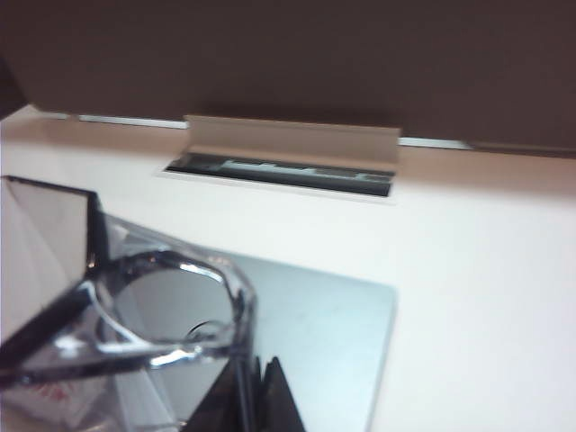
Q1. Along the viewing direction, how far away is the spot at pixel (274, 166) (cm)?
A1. 65.3 centimeters

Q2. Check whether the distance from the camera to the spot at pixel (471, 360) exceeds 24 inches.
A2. No

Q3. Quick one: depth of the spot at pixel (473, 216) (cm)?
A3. 51.1 centimeters

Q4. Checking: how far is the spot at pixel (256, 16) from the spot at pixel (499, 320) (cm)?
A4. 49.0 centimeters

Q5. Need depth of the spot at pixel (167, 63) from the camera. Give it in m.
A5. 0.690 meters

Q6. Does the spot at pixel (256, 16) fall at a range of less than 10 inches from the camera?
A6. No

